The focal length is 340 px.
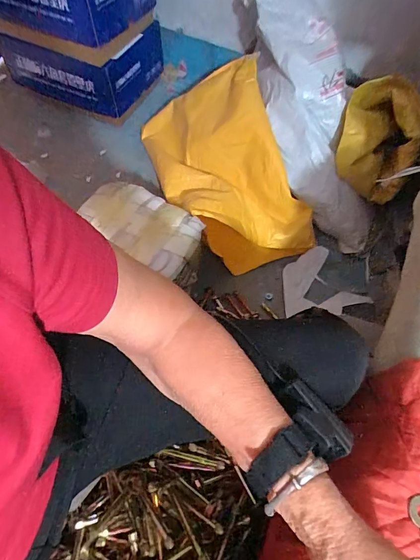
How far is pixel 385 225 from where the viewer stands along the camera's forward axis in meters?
0.911

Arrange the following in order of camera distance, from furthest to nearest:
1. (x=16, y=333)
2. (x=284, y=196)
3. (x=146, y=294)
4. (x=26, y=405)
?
(x=284, y=196), (x=146, y=294), (x=26, y=405), (x=16, y=333)

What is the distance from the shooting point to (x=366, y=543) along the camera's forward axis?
0.727 ft

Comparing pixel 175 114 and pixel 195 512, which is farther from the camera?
pixel 175 114

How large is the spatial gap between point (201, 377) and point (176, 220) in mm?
498

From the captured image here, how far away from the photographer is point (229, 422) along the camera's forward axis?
0.894 ft

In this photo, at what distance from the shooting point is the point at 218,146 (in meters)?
0.916

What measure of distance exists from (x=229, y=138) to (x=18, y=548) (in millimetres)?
861

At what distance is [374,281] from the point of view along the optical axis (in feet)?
2.963

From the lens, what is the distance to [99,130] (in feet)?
3.356

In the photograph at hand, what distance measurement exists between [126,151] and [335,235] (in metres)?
0.659

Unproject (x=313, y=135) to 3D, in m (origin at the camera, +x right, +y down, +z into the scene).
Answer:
(0.268, -0.374, 0.888)

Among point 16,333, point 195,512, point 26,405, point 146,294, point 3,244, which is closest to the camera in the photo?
point 3,244

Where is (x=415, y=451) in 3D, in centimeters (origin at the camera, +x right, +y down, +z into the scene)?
(19.6, 16.3, 32.7)

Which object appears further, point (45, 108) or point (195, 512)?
point (45, 108)

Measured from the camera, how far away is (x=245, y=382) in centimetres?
28.5

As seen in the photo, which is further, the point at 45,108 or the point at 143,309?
the point at 45,108

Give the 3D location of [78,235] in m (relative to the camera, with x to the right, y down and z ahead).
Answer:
(-0.080, -0.027, 0.209)

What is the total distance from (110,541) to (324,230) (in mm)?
804

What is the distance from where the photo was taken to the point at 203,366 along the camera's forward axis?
28.6 centimetres

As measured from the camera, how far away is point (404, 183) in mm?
903

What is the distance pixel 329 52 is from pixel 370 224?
497 mm

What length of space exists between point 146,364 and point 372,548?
8.38 inches
